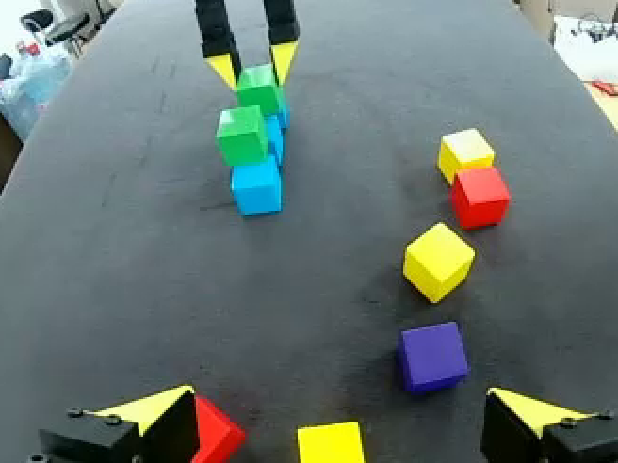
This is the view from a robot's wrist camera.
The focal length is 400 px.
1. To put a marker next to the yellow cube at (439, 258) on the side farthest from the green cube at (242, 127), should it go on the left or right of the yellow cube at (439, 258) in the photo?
right
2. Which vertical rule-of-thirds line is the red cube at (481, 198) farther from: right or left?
left
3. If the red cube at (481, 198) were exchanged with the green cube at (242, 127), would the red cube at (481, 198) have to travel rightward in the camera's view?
no
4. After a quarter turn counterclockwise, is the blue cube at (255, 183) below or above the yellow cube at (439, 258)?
below
